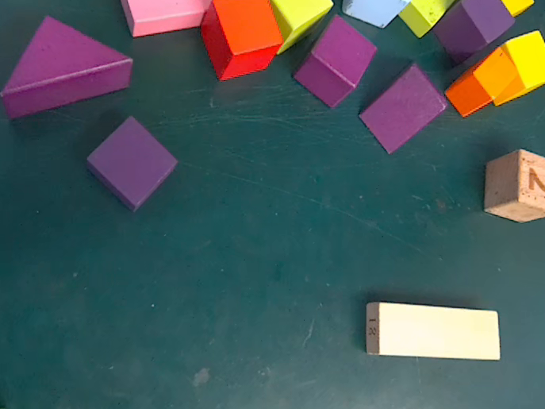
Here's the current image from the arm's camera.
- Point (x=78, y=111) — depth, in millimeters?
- The depth is 255 mm.
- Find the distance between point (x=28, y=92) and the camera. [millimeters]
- Somewhere near 228 mm.
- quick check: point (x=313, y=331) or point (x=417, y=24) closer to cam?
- Point (x=313, y=331) is in front.
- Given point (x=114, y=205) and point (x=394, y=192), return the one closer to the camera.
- Point (x=114, y=205), by the look of it.
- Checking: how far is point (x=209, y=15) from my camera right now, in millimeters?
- It's 264 mm away.
